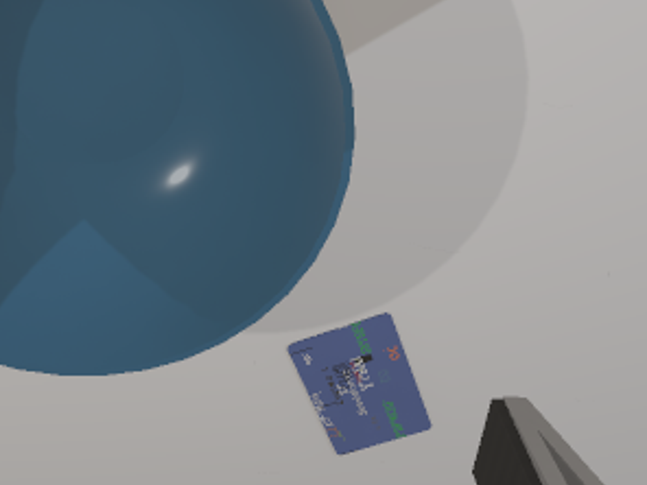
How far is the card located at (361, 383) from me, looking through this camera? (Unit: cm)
40.3 centimetres
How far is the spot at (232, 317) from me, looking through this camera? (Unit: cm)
28.3 centimetres
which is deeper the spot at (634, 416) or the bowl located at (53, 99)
The spot at (634, 416)
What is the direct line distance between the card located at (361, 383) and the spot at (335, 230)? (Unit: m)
0.095 metres
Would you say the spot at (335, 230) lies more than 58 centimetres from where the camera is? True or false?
False
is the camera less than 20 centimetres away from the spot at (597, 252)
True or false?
False
